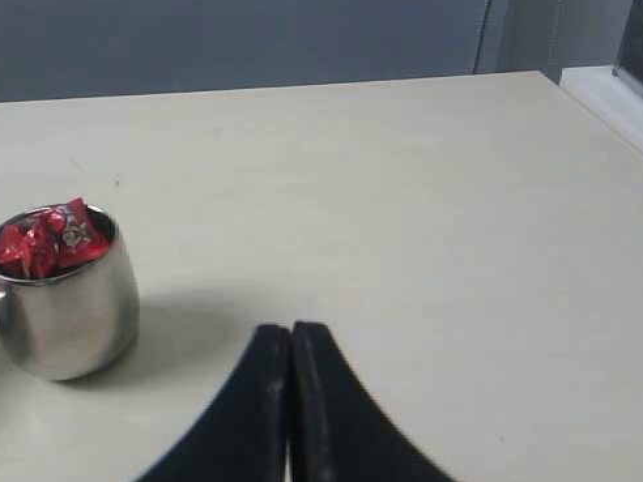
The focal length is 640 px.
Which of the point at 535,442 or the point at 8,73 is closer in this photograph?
the point at 535,442

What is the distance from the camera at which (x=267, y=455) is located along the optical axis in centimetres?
7.6

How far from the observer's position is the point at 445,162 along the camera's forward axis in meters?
0.548

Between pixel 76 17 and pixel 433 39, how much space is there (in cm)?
52.6

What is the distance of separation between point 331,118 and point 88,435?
1.244 feet

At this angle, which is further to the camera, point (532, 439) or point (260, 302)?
point (260, 302)

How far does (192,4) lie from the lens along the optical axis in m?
0.874

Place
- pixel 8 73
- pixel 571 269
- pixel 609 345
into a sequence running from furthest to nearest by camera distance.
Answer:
pixel 8 73 > pixel 571 269 > pixel 609 345

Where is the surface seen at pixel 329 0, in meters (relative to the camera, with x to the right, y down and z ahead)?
(0.013, -0.349, 0.916)

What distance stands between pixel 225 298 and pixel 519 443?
0.610 ft

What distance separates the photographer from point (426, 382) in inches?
14.13

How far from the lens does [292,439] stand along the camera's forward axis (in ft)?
0.323

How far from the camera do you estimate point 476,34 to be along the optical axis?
3.304 feet

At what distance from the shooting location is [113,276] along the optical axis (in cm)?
33.1

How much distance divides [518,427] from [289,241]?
0.634 feet

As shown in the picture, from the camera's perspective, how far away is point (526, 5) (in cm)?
99.4

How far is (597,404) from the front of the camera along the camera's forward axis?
351 millimetres

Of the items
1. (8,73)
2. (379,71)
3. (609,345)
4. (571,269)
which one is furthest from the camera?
(379,71)

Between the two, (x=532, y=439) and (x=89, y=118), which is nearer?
(x=532, y=439)

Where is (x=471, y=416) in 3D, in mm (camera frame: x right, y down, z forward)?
(76, 89, 343)

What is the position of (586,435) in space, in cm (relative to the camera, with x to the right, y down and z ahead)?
(13.1, 9.6, 33.5)

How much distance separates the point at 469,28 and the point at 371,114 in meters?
0.467

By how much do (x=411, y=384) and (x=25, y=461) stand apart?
19.7 cm
